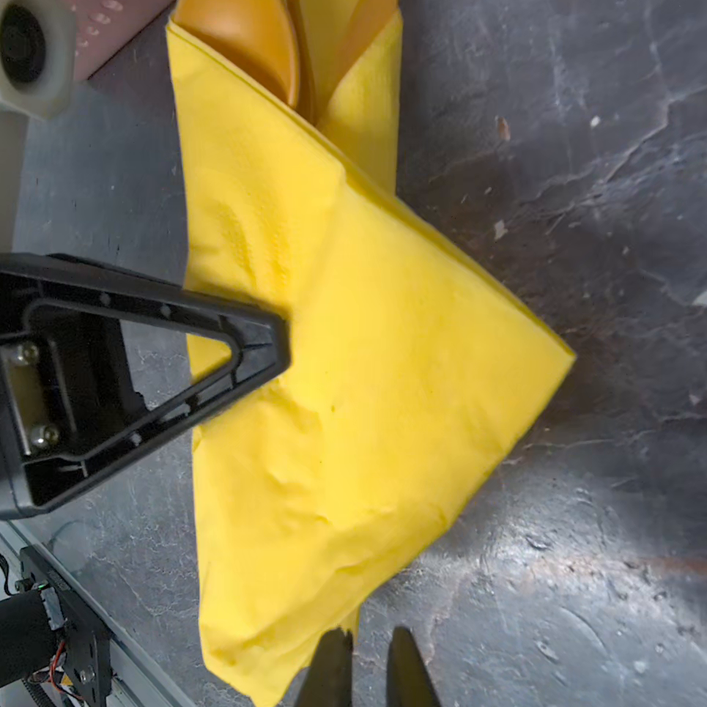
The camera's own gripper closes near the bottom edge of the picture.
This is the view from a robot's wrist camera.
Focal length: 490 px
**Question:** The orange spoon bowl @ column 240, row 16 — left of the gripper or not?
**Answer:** Yes.

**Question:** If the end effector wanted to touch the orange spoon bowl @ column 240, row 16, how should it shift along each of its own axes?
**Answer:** 0.030 m left, then 0.109 m up, then 0.088 m forward.

